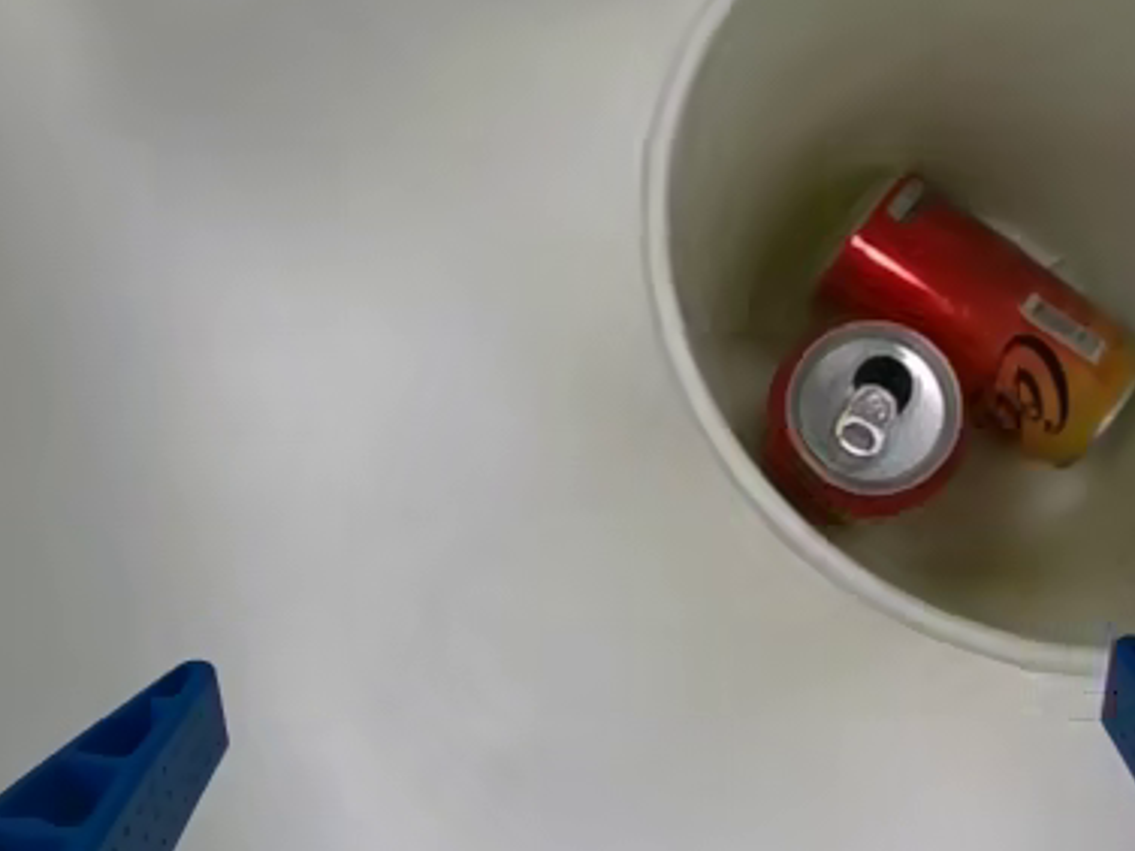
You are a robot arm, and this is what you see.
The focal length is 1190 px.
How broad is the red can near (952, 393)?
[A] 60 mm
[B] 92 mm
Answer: [A] 60 mm
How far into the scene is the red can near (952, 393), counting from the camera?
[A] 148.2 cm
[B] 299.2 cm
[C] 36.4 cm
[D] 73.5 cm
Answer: [C] 36.4 cm
